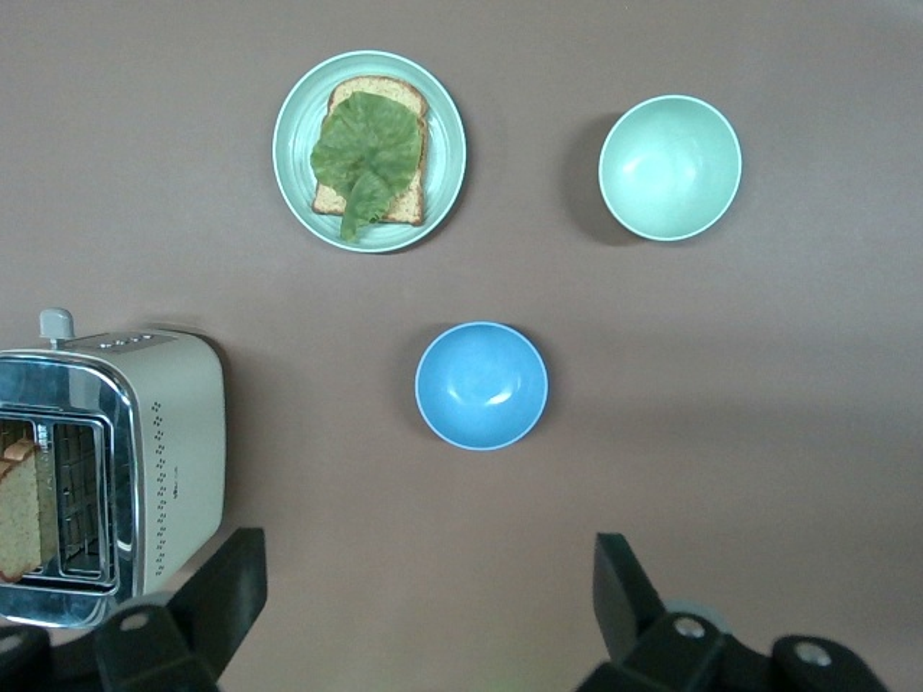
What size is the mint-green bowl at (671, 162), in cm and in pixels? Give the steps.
Real size: about 13.6 cm
Opposite edges: (670, 95), (670, 240)
Size in the image = 240 - 95 = 145 px
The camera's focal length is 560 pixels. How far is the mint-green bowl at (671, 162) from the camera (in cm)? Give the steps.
Distance = focal length * real size / size in the image = 560 * 13.6 / 145 = 52.5 cm
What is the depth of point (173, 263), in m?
0.620
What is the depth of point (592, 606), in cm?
65.9
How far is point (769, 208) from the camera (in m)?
0.584
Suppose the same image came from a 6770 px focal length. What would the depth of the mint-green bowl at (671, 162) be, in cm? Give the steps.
Distance = focal length * real size / size in the image = 6770 * 13.6 / 145 = 635.0 cm
